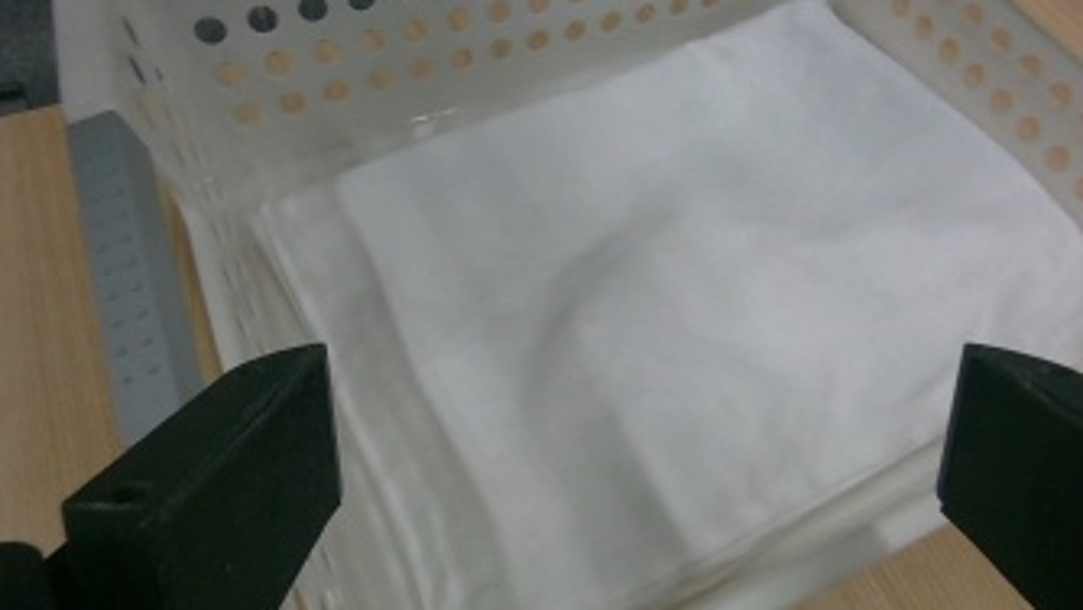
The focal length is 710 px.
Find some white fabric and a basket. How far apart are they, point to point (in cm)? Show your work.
White fabric: pixel (698, 257), depth ≈ 21.2 cm
Basket: pixel (267, 56), depth ≈ 21.6 cm
Gap across the image ≈ 14.6 cm
Depth gap = 21.6 − 21.2 = 0.4 cm
Straight-line distance = √(gap across the image² + depth gap²) = √(14.6² + 0.4²) = 14.6 cm
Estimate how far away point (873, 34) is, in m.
0.296
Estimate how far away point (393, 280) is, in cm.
21.1
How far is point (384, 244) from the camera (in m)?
0.217
